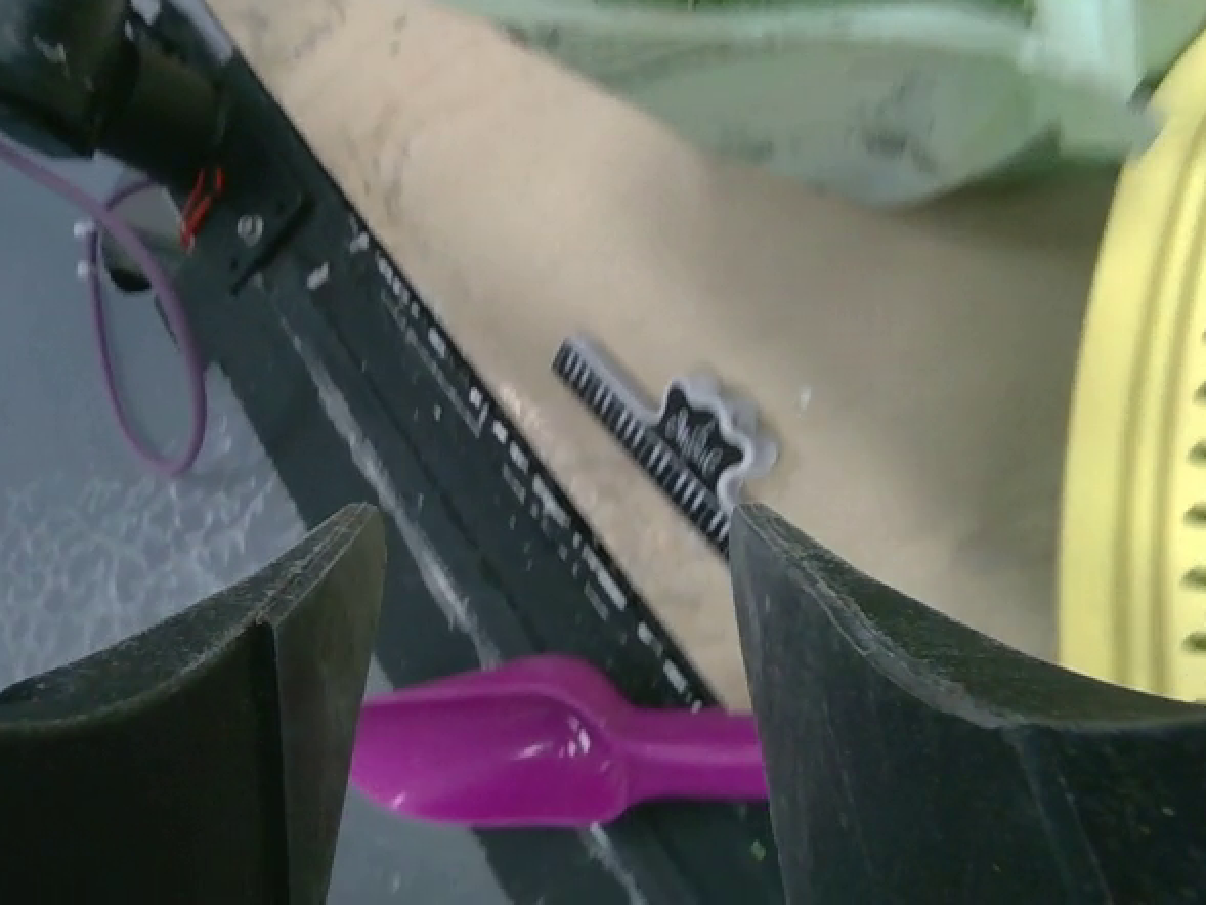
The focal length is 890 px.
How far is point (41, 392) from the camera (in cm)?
54.6
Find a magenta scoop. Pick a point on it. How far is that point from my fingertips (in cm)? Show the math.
Where the fingertips would meet: at (555, 519), depth ≈ 15.0 cm
Magenta scoop: at (514, 746), depth ≈ 32.2 cm
Ahead = object depth - fingertip depth = 32.2 - 15.0 = 17.2 cm
Right of the fingertips ≈ -1.7 cm
Down from the fingertips ≈ 10.0 cm
Total distance = √(ahead² + right² + down²) = √(17.2² + (-1.7)² + 10.0²) = 20.0 cm
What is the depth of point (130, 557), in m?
0.485
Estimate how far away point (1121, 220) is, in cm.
20.9
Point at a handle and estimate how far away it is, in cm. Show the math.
Position in the image: (697, 760)
Opposite edges: (692, 710), (693, 798)
Size in the image = √((693 - 692)² + (798 - 710)²) = 88 px
Actual size ≈ 2.8 cm
Depth = focal length · actual size / size in the image = 890 · 2.8 / 88 = 28.3 cm
